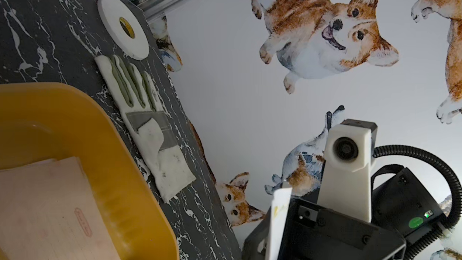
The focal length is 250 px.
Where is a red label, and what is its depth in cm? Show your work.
Position in the image: (79, 212)
Edge pixels: (76, 208), (90, 236)
Apparent span = √((90 − 76)² + (236 − 208)²) = 31 px
True span ≈ 3.1 cm
Distance from the camera = focal length × true span ÷ apparent span = 250 × 3.1 ÷ 31 = 25.0 cm
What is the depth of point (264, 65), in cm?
66.7
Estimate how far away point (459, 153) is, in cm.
64.8
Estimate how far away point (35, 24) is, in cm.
31.5
